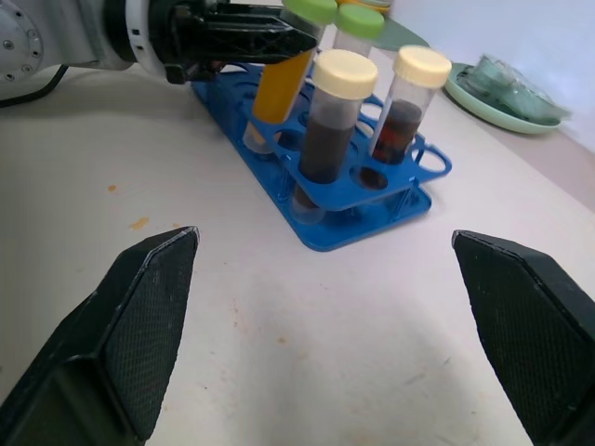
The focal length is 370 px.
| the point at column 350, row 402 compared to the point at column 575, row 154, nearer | the point at column 350, row 402 |
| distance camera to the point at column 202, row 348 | 0.18 m |
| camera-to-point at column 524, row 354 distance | 0.07 m |
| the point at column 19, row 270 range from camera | 0.19 m |
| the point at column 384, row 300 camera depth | 0.24 m |
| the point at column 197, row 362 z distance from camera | 0.18 m |
